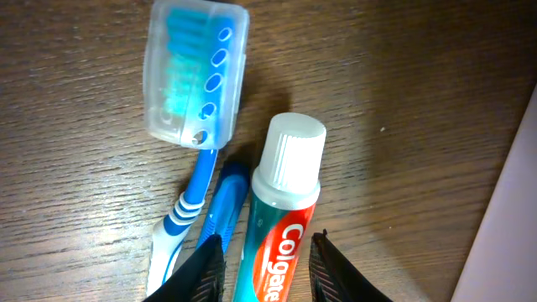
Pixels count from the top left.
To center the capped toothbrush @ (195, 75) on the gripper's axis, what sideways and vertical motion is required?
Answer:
0.7 inches left, 2.4 inches up
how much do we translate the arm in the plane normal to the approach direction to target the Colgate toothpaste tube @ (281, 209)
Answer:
0.2 inches right, 0.9 inches up
